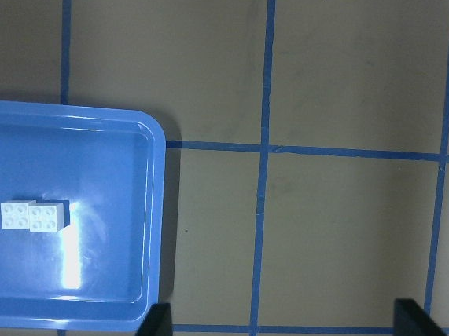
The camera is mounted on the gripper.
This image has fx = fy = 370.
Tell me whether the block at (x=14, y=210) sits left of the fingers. yes
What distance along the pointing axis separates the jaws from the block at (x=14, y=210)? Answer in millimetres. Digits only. 269
